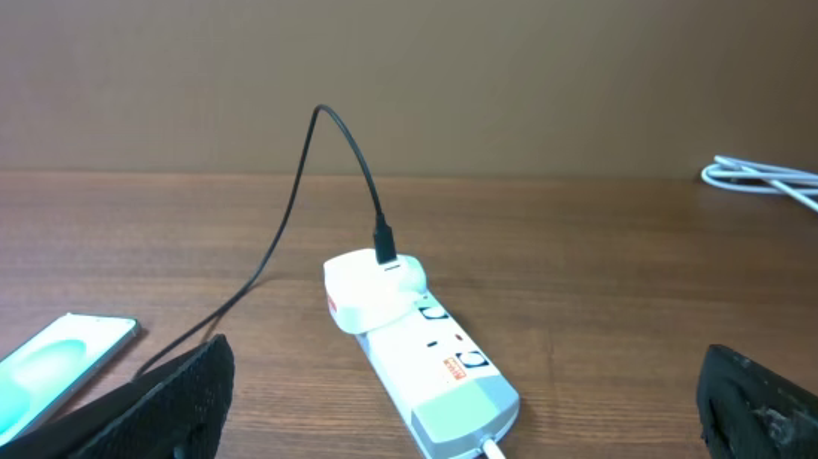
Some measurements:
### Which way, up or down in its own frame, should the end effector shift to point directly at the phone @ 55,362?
down

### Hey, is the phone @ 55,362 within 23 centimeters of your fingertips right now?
no

